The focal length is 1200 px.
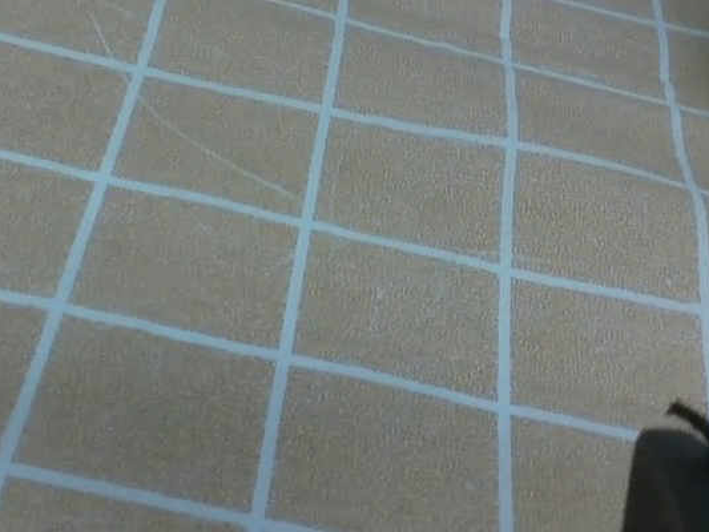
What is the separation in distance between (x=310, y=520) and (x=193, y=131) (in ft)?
0.341

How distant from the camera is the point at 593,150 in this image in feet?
1.047

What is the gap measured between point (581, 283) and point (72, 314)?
119mm

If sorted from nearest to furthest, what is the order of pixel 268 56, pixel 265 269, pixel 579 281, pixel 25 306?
pixel 25 306
pixel 265 269
pixel 579 281
pixel 268 56

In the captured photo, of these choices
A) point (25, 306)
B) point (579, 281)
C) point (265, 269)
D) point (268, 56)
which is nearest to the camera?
point (25, 306)

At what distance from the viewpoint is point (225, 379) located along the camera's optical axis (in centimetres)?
24.2

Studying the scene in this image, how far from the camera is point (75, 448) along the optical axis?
0.732 feet

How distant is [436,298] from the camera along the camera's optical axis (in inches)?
10.67

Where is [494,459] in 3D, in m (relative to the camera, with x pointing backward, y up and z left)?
(-0.247, -0.039, -0.028)

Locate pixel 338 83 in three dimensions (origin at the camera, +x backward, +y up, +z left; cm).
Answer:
(-31.2, 4.8, 0.4)

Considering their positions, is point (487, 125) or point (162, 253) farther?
point (487, 125)

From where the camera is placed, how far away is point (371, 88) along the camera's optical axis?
1.029 ft

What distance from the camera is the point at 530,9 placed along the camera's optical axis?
0.357m

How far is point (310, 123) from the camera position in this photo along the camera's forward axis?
0.298 meters

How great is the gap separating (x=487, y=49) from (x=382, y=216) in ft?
0.261

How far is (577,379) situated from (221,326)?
7.9 cm

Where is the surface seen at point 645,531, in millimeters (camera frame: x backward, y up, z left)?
(-111, -24, -26)

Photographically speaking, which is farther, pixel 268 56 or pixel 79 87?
pixel 268 56

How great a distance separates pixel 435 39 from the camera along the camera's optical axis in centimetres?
33.5

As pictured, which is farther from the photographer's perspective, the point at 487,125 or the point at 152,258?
the point at 487,125

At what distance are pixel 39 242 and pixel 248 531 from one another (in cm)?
7.8

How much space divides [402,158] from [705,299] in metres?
0.079

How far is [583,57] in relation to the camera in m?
0.347
